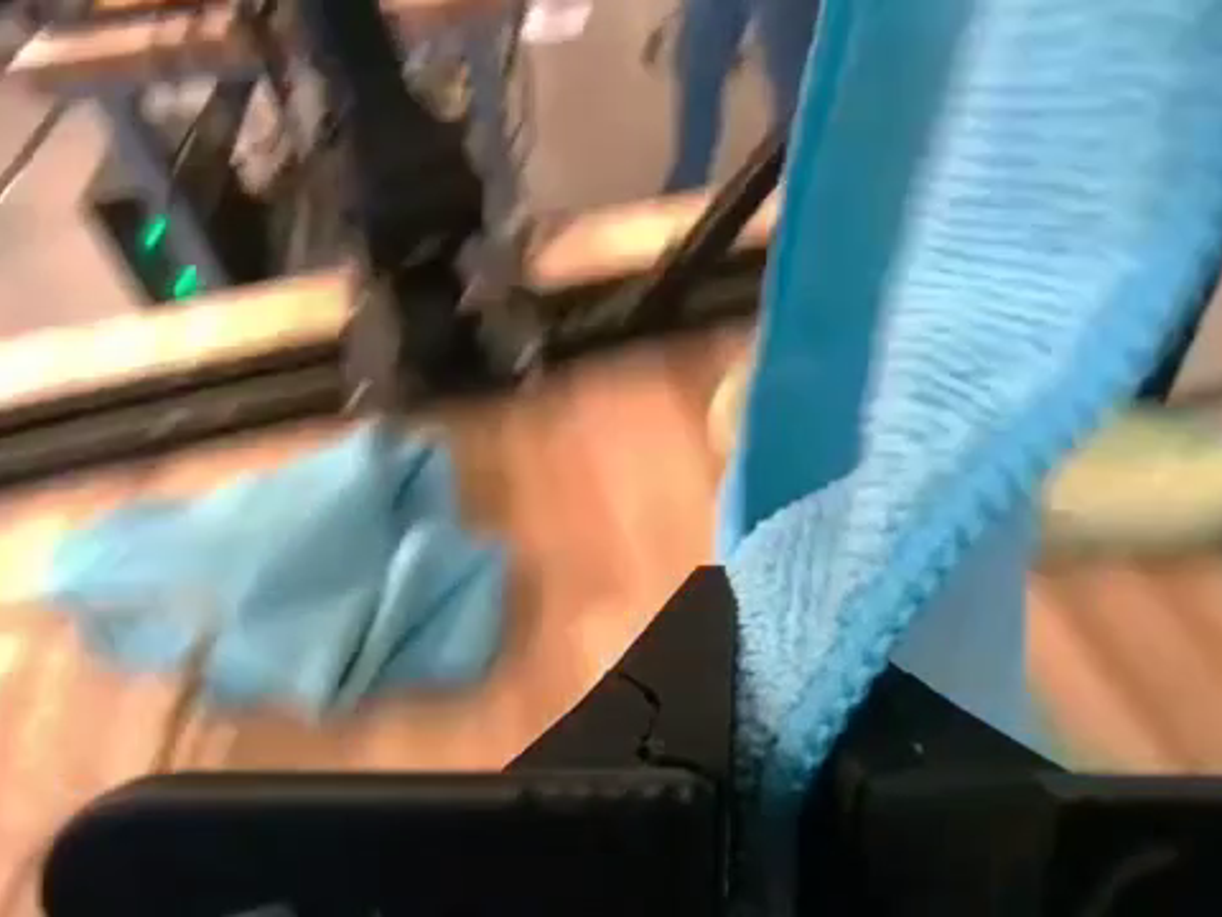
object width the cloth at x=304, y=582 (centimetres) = 18.9
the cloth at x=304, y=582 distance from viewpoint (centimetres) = 38.2
